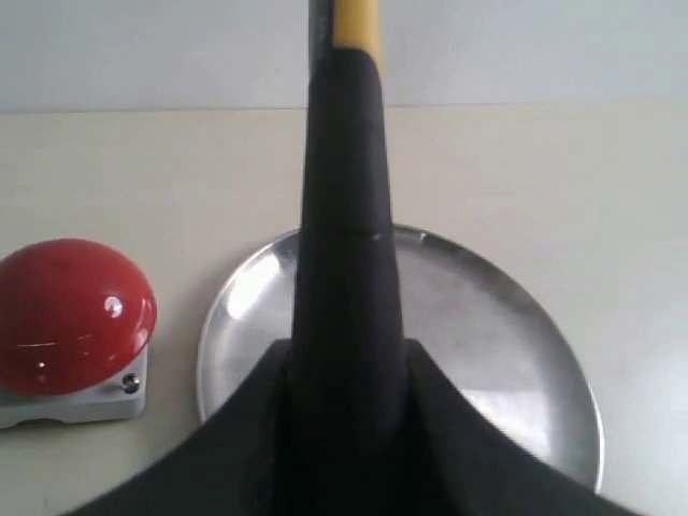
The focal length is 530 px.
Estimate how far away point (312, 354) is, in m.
0.086
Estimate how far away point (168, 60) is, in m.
0.463
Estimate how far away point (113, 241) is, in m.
0.388
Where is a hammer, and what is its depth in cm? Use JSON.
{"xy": [344, 215], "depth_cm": 9.5}
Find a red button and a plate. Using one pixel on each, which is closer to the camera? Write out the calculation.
Red button: pixel (68, 312), depth ~ 26.4 cm
Plate: pixel (484, 334), depth ~ 40.0 cm
Depths: 26.4 < 40.0
Answer: red button
